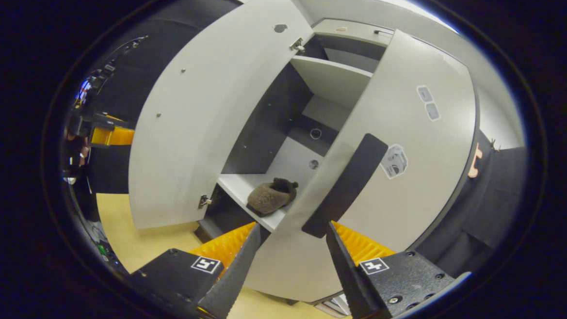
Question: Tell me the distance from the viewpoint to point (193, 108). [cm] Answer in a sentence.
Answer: From the lens, point (193, 108) is about 25.7cm away.

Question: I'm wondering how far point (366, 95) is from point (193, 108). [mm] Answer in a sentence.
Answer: The actual distance between point (193, 108) and point (366, 95) is close to 315mm.

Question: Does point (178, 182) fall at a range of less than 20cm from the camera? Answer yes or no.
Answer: No

